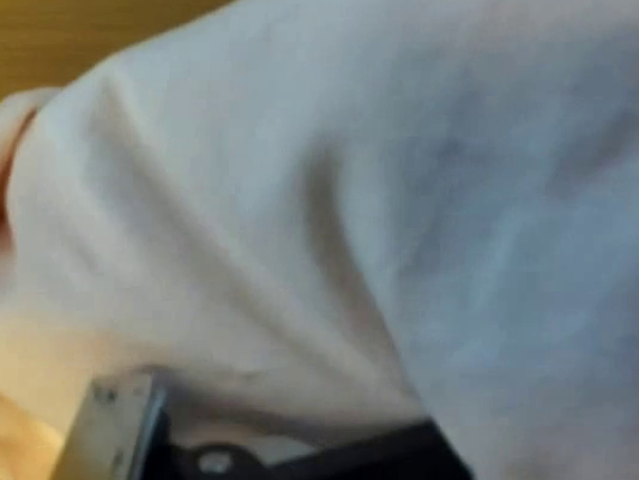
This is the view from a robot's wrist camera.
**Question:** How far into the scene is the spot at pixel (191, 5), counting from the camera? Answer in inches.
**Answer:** Around 7.7 in.

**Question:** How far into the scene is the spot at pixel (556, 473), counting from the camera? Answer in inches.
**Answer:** Around 5.0 in.

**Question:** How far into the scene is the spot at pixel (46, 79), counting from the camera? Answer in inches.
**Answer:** Around 8.0 in.

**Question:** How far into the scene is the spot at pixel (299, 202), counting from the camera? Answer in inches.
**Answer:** Around 5.2 in.

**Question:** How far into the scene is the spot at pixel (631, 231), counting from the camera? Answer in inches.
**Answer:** Around 4.8 in.

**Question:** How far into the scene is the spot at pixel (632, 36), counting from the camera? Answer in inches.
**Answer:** Around 4.8 in.

